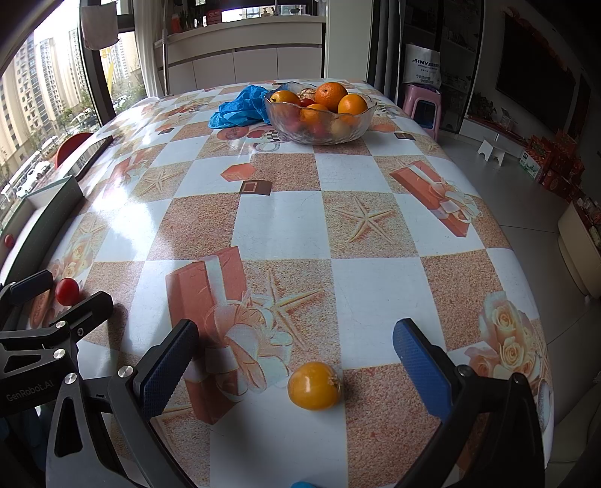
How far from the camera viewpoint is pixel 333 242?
15.0 centimetres

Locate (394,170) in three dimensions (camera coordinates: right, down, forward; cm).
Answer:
(9.9, -8.5, 20.3)

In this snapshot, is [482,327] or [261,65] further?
[261,65]

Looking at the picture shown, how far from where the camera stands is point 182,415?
8.5cm

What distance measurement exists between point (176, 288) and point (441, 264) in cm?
17.4

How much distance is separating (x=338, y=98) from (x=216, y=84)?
1534 millimetres

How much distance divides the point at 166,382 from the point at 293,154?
0.22 metres

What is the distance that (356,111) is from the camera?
20.0 centimetres

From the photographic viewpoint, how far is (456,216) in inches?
6.32

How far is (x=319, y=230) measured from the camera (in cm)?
15.6

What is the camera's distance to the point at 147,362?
2.64 inches

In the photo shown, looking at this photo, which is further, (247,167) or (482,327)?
(247,167)

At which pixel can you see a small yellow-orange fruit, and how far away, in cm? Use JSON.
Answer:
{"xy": [314, 385], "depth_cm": 8.1}

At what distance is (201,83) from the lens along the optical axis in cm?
117.2

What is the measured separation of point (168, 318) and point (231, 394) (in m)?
0.06

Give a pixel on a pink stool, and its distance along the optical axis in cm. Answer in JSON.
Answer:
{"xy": [423, 105], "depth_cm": 117.7}

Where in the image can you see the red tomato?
(67, 291)

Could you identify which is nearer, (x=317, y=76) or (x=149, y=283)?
(x=149, y=283)

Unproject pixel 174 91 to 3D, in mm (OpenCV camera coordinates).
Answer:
(-848, -1165, 1155)

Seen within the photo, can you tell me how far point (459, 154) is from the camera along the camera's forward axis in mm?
1426
